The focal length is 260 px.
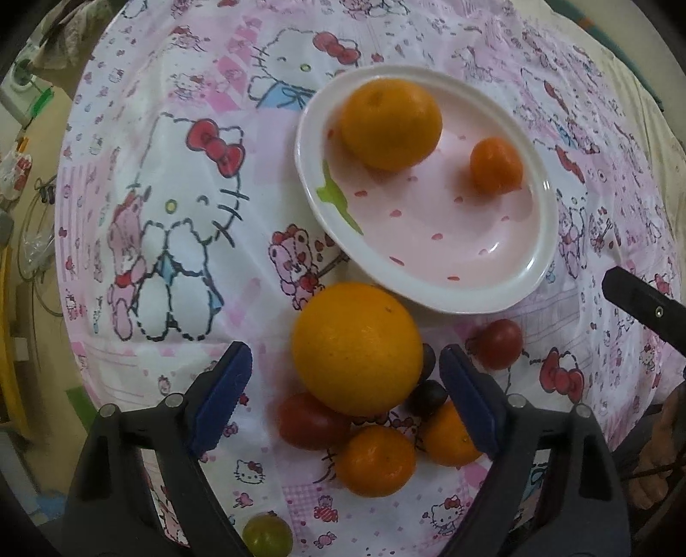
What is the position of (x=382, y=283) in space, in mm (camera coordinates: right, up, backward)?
(18, -4, -125)

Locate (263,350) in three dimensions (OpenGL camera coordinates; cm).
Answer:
(-4.1, -3.8, -12.5)

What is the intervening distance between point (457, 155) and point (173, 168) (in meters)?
0.20

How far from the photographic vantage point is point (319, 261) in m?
0.14

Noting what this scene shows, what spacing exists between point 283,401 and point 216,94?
0.20 m

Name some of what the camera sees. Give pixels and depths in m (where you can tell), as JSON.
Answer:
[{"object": "small tangerine", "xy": [496, 164], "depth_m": 0.147}, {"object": "pink plate", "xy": [506, 296], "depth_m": 0.137}, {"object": "green grape", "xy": [267, 536]}, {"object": "large orange", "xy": [356, 348], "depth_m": 0.098}]

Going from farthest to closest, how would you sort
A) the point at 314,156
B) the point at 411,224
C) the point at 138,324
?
the point at 411,224
the point at 314,156
the point at 138,324

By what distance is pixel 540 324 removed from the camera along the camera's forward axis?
157mm

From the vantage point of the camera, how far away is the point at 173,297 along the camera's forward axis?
11.1cm

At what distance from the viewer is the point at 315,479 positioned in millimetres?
117

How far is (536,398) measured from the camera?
5.77 inches

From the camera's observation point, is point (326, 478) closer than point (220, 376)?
No

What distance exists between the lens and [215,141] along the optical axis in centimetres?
12.9

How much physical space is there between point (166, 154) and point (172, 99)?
0.163 feet

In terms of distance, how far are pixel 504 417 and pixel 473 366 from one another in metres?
0.03

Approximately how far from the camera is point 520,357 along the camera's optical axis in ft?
0.51

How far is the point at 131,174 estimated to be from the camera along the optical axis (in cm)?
11.5
